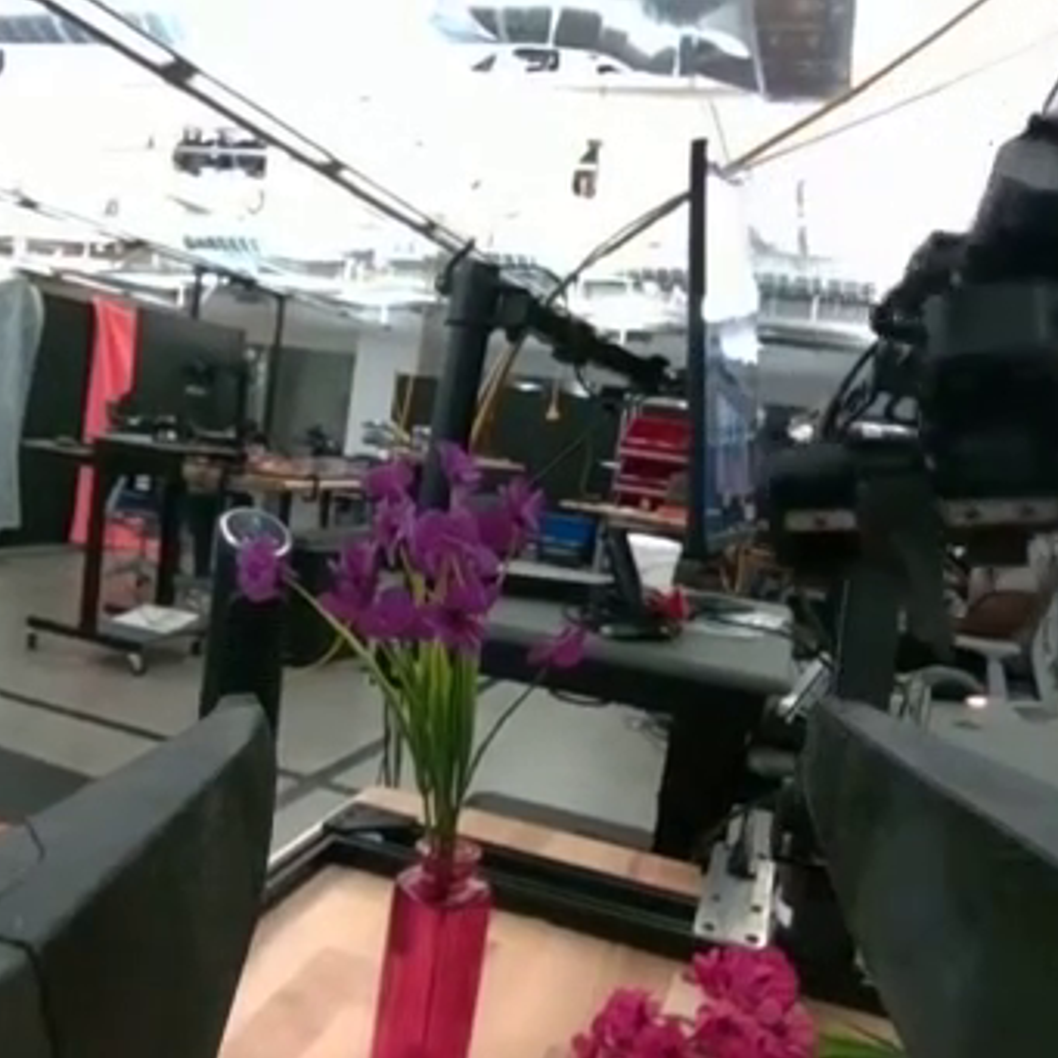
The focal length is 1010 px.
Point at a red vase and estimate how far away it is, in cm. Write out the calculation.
Pixel: (442, 901)
Edge pixels: (381, 965), (480, 980)
Apparent span = √((480 − 381)² + (980 − 965)²) = 100 px
True span ≈ 5.2 cm
Distance = focal length × true span ÷ apparent span = 1010 × 5.2 ÷ 100 = 52.5 cm
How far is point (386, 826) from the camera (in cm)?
82.6
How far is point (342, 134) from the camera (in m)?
4.86
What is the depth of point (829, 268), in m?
4.60
